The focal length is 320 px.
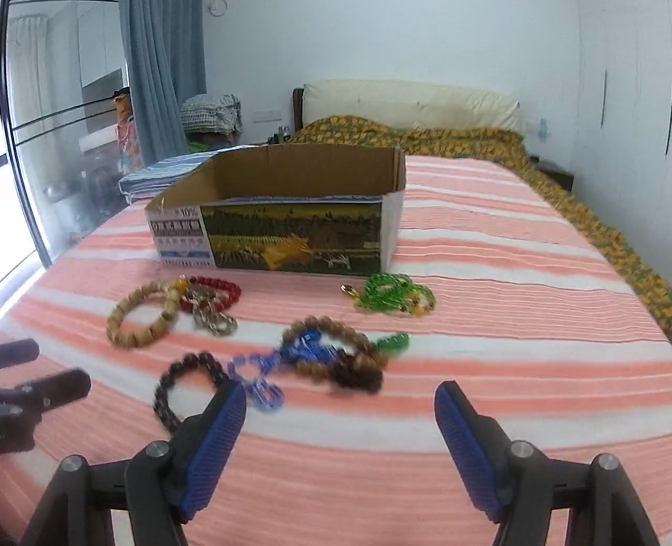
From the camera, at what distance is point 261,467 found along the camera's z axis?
0.525ft

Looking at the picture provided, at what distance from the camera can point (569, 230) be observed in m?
0.41

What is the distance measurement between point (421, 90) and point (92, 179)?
2.69 m

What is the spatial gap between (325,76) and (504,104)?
139.4 cm

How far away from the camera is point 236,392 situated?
99 millimetres

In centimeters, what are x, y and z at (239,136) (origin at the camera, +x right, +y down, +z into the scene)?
(-81.9, -118.1, 251.1)

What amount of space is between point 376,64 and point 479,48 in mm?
839

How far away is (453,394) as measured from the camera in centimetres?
9.7

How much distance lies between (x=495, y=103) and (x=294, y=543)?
8.706 feet

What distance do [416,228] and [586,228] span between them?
45.58 inches

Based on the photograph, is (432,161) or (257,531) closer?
(257,531)

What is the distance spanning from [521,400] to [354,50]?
260.4 cm

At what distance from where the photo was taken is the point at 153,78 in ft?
4.70

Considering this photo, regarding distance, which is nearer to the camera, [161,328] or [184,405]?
[184,405]

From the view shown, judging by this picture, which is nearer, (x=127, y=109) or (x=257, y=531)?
(x=257, y=531)

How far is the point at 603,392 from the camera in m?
0.17

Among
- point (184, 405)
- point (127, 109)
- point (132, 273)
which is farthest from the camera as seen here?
point (127, 109)

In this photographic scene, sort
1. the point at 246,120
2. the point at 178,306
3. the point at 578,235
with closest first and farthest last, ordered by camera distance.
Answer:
the point at 178,306, the point at 578,235, the point at 246,120

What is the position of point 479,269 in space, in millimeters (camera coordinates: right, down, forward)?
(154, -5, 324)

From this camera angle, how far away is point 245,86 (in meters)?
2.30

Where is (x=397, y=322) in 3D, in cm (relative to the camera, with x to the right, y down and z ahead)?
(5.2, 4.1, 26.4)

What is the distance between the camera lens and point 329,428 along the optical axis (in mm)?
183

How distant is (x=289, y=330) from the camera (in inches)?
9.91
